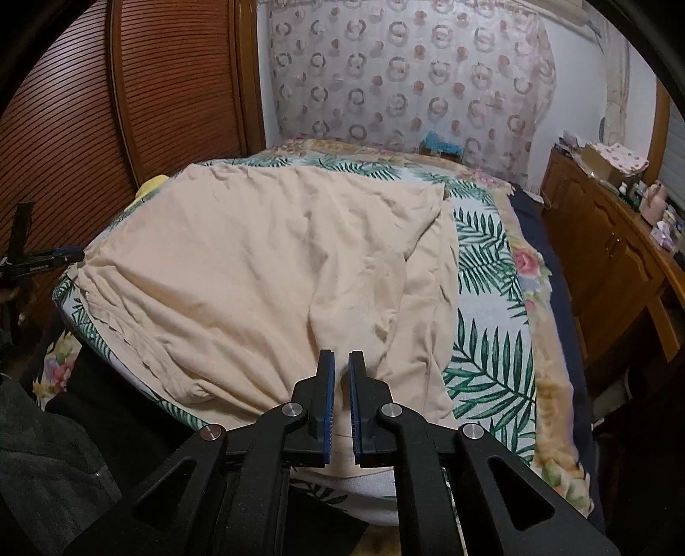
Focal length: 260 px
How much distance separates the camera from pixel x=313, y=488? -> About 12.8cm
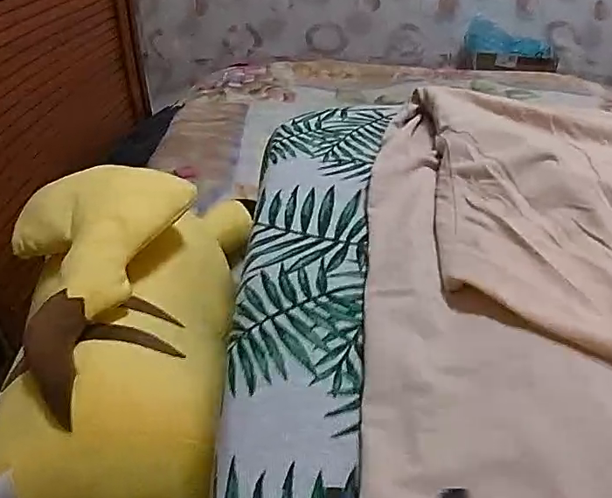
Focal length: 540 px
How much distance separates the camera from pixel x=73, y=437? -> About 28.6cm
